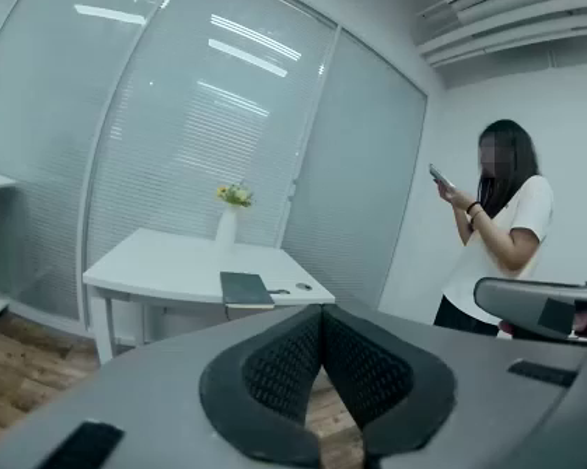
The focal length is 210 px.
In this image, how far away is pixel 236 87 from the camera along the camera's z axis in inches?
37.43

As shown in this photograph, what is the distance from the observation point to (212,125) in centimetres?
96.9

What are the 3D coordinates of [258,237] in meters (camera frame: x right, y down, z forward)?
(-0.201, 0.018, 1.220)

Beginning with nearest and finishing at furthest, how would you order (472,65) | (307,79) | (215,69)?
1. (215,69)
2. (307,79)
3. (472,65)

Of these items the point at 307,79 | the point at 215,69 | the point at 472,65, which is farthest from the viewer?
the point at 472,65

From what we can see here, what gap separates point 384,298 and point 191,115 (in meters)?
1.971

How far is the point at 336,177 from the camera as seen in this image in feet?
4.355

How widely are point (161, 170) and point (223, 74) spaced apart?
0.589 m

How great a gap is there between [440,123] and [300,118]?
1.510 meters

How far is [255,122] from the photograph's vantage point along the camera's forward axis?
104.5 centimetres

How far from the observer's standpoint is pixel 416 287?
1.553 m

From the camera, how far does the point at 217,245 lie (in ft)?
3.207

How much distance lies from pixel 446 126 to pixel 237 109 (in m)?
1.872

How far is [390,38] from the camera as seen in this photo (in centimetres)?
119.1

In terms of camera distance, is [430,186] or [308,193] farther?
[430,186]

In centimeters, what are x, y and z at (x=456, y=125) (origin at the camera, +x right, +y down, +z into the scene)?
(149.9, -97.8, 144.4)

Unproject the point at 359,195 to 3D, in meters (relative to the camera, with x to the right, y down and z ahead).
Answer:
(0.467, -0.274, 1.430)

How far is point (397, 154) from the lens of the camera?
1487 mm

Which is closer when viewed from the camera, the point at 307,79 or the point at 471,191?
the point at 307,79

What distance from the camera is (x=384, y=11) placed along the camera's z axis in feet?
3.623

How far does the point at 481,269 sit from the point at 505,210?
0.228 m

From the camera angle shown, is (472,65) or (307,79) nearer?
(307,79)

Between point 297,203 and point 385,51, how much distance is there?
57.58 inches
